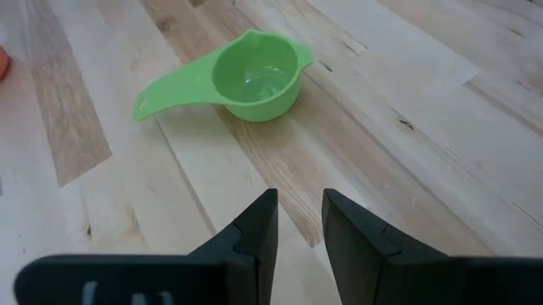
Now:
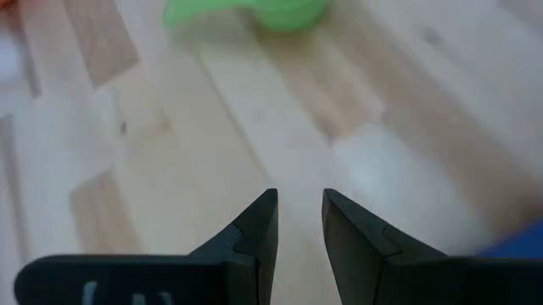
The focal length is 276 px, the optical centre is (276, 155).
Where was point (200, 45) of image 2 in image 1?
[173, 136]
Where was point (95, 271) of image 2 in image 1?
on the gripper
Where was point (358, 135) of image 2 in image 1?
hidden
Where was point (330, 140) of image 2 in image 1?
[309, 239]
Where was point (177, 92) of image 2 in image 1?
[148, 189]
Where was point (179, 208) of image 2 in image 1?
out of view
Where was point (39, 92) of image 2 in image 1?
[0, 192]
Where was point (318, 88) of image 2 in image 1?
[293, 180]
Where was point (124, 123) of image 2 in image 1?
[89, 224]
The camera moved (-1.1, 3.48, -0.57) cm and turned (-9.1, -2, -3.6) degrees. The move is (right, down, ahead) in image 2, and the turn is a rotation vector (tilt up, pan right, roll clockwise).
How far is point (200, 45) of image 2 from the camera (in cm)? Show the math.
In image 1: (173, 136)
Lens distortion: small
With the camera's turn undone = (173, 136) rotated by (9.1, 2, 3.6) degrees = (184, 85)
Parallax in y = 85 - 45 = 40 px
Pixels from centre = 85 - 155 = -70 px
Depth = (focal length * move down - pixels from centre * move ahead) / parallax = (276 * 3.48 - (-70) * (-0.57)) / 40 = (960.48 - 39.9) / 40 = 920.58 / 40 = 23.0 cm
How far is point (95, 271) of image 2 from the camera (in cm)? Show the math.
In image 1: it moves with the camera, so can't triangulate
Depth by eye ≈ 3.4 cm
